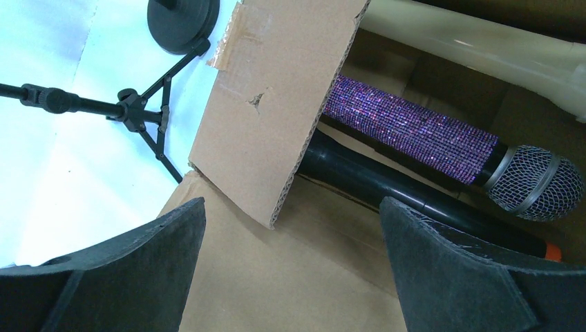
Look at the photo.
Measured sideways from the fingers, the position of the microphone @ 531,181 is 6.2 inches to the right.
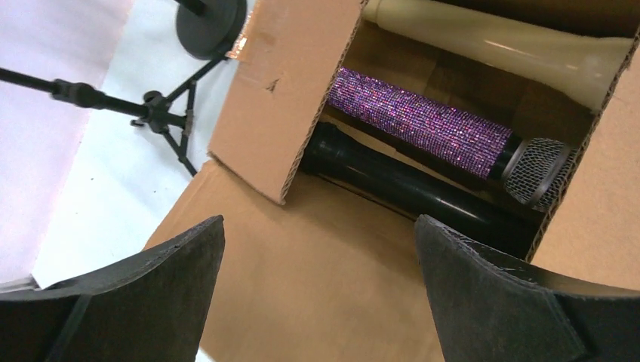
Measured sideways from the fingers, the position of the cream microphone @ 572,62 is 6.6 inches to the right.
